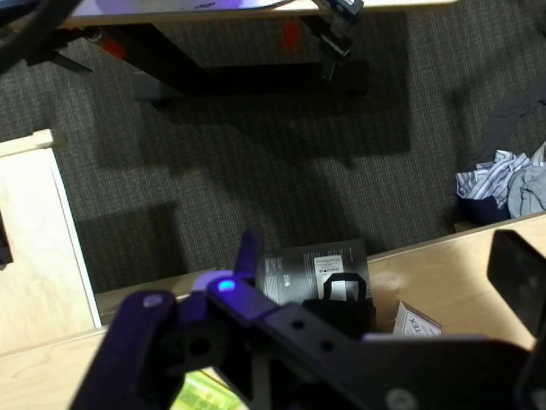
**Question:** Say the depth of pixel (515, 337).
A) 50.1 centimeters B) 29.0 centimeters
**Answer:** A

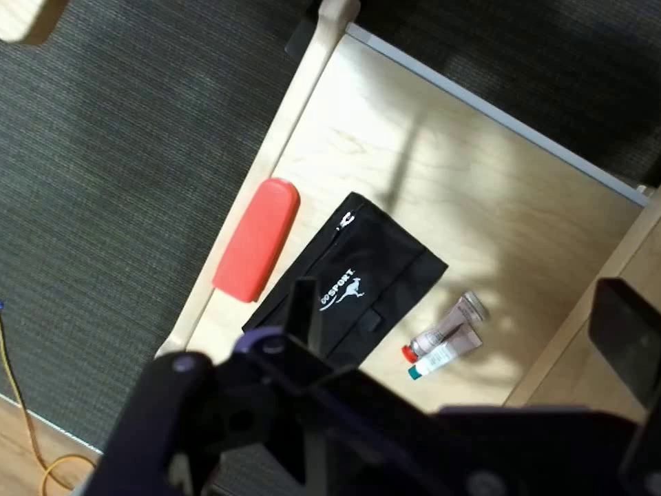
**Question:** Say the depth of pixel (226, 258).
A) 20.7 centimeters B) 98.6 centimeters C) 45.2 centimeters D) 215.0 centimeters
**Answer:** C

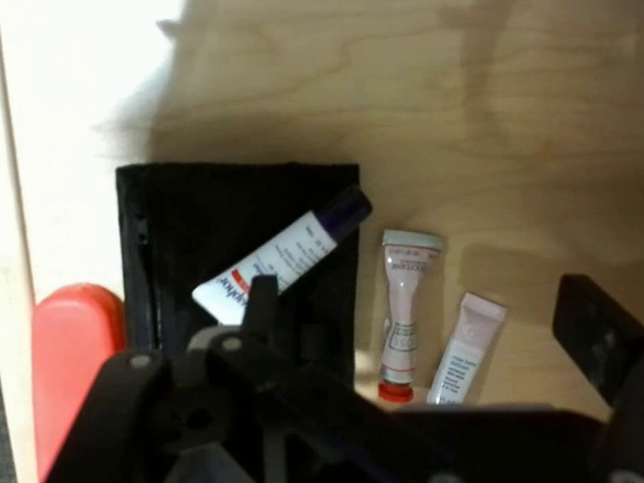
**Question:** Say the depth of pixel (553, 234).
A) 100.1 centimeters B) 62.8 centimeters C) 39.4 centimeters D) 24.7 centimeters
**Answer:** D

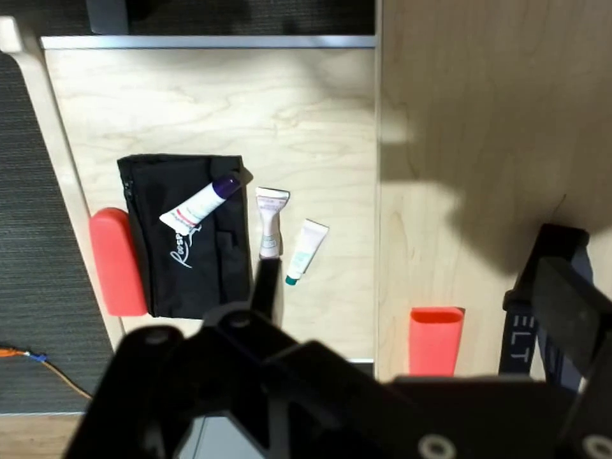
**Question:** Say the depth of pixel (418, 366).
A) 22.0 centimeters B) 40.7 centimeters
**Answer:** B

